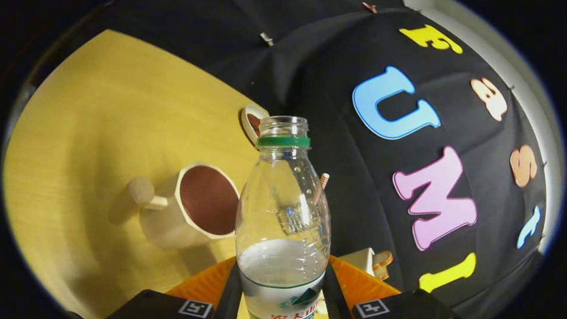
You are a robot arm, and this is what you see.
Q: Which is closest to the camera between the spot at (320, 208) and the spot at (346, 164)?
A: The spot at (320, 208)
Q: Between the spot at (150, 98) and the round cream coaster at (253, 121), which is at greater depth?
A: The round cream coaster at (253, 121)
Q: Say the depth of the spot at (222, 144). No need to be exact.
A: 0.44 m
Q: Straight-line distance, the round cream coaster at (253, 121) to the spot at (287, 299)? No need to be exact.
A: 0.59 m
Q: What's the distance to the spot at (382, 190) from the camera position? No need to be exact.
A: 0.59 m
Q: Estimate how far from the lens the spot at (387, 234) is. No need to be exact.
A: 0.55 m
Q: Depth to the spot at (287, 299), please. No need to be exact.
A: 0.09 m
Q: If you measured straight from the spot at (382, 190) to the spot at (222, 144) with a ruler, what would you get? No need to be exact.
A: 0.53 m
